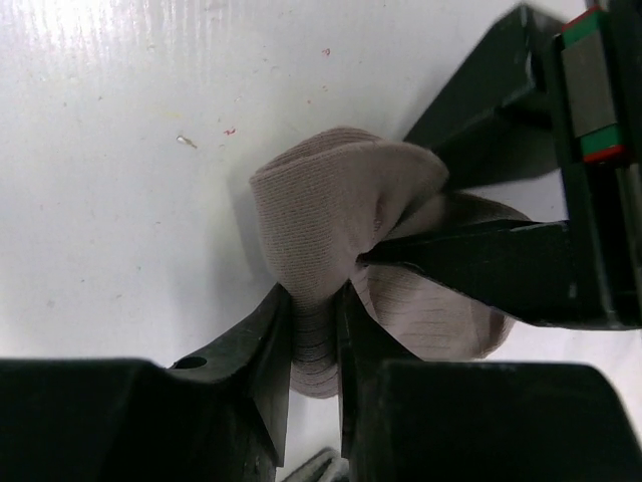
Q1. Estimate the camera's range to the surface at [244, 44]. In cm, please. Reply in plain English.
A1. Estimated at 12.7 cm.

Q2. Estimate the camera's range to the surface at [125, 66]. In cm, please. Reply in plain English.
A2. Estimated at 11.9 cm.

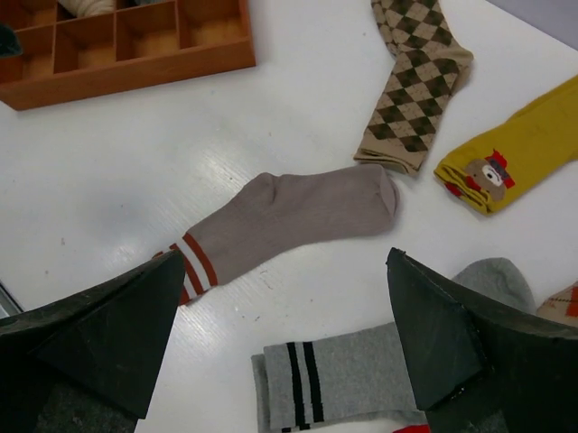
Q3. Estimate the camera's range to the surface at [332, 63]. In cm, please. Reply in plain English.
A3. Estimated at 47.3 cm.

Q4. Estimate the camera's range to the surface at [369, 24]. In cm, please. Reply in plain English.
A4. Estimated at 48.6 cm.

